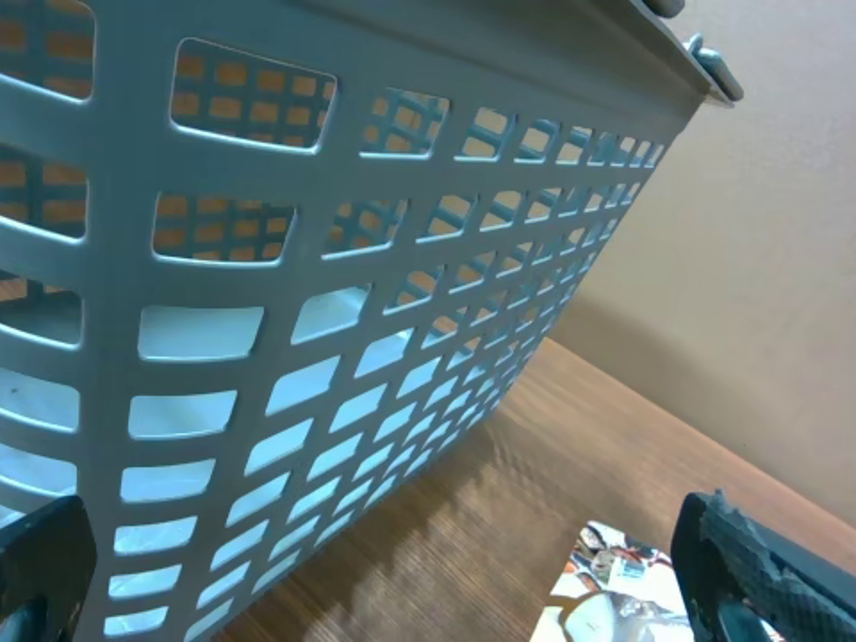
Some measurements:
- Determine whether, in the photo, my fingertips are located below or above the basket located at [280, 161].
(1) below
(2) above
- 1
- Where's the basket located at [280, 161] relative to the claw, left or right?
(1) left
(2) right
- 1
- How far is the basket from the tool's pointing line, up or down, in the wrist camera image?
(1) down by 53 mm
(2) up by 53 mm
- 2
